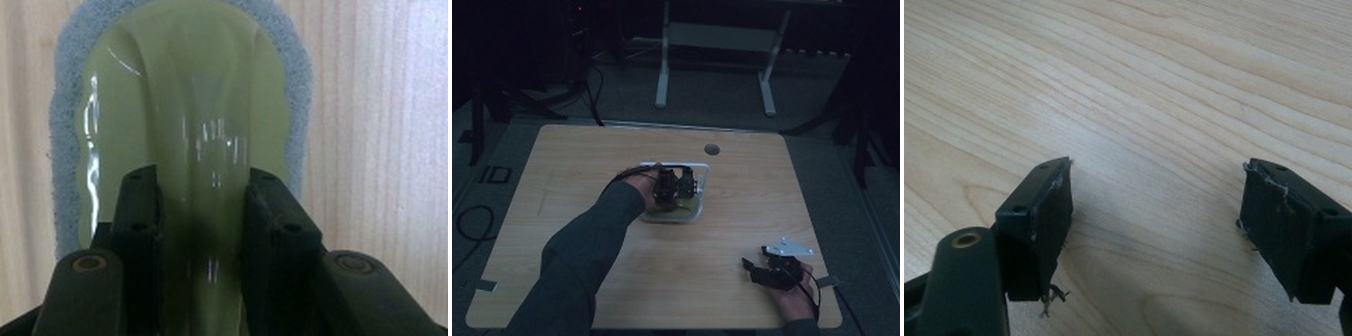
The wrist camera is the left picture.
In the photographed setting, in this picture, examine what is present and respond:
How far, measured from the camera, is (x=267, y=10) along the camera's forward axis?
125 mm

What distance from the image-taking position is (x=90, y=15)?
111 mm

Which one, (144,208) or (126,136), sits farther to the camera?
(126,136)

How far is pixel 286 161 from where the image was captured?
0.432 feet

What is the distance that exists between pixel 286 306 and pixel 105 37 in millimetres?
76

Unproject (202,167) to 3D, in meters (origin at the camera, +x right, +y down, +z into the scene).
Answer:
(-0.005, 0.000, 0.094)

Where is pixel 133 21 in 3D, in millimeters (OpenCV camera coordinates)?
(-22, -36, 98)

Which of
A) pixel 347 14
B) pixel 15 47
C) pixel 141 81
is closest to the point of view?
pixel 141 81

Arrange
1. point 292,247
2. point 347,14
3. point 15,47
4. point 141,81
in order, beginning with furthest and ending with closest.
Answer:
point 15,47 > point 347,14 > point 141,81 > point 292,247

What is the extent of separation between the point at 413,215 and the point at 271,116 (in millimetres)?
104

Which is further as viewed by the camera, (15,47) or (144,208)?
(15,47)

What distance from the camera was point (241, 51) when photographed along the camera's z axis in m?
0.10

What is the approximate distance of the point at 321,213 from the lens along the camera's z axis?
7.67 inches

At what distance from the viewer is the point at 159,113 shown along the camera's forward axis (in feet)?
0.31

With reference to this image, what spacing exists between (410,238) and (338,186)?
38 millimetres

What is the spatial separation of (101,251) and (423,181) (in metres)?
0.16

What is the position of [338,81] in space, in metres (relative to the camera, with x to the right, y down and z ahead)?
(0.048, -0.037, 0.186)

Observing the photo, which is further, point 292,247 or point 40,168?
point 40,168

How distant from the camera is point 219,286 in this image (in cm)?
9.4

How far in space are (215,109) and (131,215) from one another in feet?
0.11

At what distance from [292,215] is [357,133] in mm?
115

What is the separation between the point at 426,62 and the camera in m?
0.18

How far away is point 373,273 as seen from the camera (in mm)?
74
